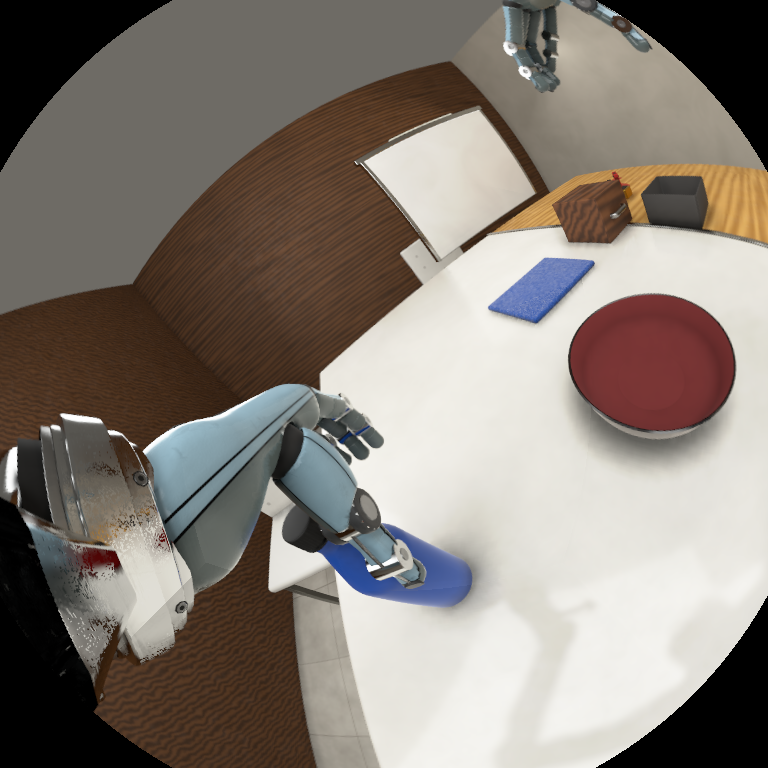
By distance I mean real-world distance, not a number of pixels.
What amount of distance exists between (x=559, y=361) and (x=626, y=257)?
373 mm

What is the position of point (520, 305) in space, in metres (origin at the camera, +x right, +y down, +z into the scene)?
(0.306, -0.176, 0.520)

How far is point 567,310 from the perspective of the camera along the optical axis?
42.4 centimetres

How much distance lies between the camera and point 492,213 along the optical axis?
4.033 feet

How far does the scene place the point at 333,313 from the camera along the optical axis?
2271 millimetres

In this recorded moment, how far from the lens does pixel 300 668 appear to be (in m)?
0.751

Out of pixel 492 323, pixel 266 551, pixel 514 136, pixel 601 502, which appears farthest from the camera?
pixel 514 136

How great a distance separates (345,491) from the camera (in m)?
0.105

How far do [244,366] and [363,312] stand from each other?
1.230 meters

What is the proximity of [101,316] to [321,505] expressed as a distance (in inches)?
93.63

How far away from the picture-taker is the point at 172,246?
1.629 metres

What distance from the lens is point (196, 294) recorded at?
187.7 cm

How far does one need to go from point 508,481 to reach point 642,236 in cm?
71.2

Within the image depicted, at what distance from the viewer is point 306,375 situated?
7.980 ft

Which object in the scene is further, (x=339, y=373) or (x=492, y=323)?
(x=339, y=373)

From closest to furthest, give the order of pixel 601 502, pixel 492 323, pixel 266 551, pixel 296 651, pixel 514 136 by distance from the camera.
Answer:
pixel 601 502 → pixel 492 323 → pixel 296 651 → pixel 266 551 → pixel 514 136

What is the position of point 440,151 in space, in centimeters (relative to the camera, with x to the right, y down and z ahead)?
(31.0, -127.4, 102.8)

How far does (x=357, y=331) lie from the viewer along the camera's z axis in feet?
7.828

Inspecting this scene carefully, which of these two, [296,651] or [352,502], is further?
[296,651]

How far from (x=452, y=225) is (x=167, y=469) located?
1.527m

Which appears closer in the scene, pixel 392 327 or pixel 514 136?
pixel 392 327

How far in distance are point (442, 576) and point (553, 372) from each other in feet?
1.105

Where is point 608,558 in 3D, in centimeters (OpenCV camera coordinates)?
(21.8, 17.0, 14.9)
